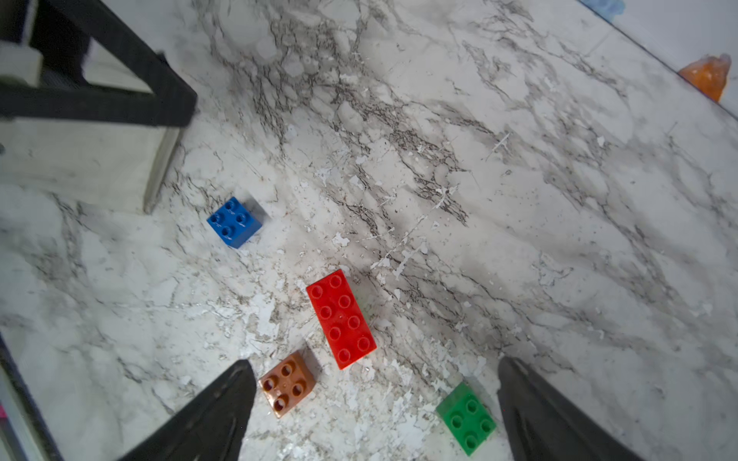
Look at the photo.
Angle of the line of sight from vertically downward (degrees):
15
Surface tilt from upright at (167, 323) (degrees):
90
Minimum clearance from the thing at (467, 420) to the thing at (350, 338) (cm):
7.1
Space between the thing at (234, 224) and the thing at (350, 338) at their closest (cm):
7.9
